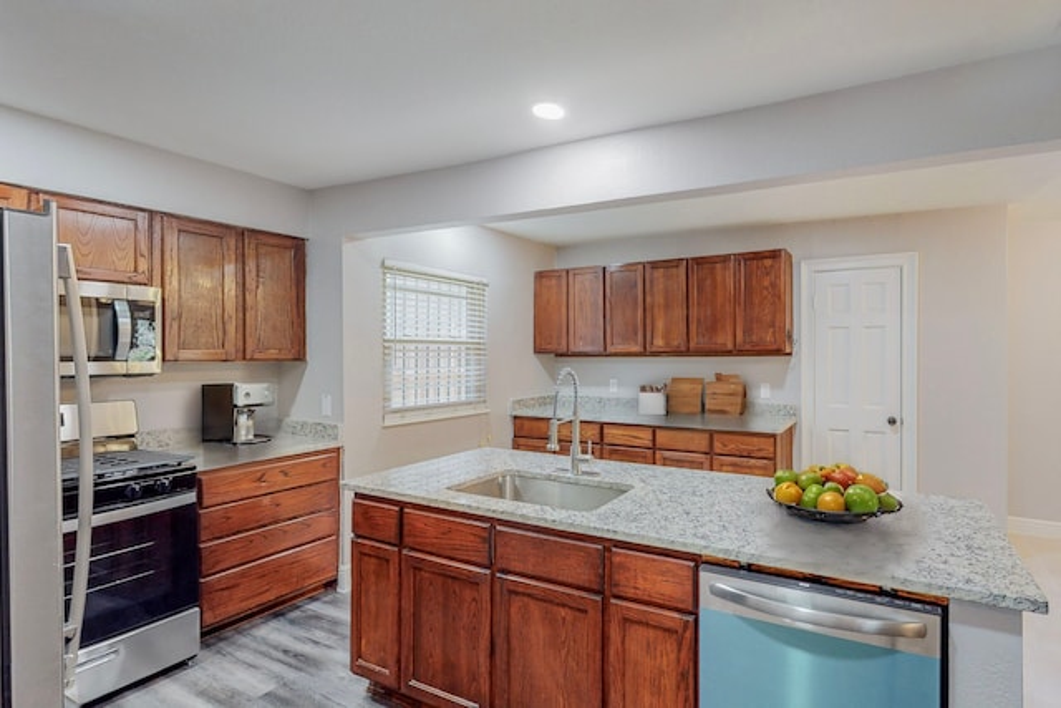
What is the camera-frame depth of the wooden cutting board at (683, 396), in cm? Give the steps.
Opposite edges: (685, 377), (685, 414)
True span parallel to the image plane: about 31.5 cm
Span in the image = 414 - 377 = 37 px
Focal length: about 590 px
Distance = focal length * true span / span in the image = 590 * 31.5 / 37 = 502.3 cm
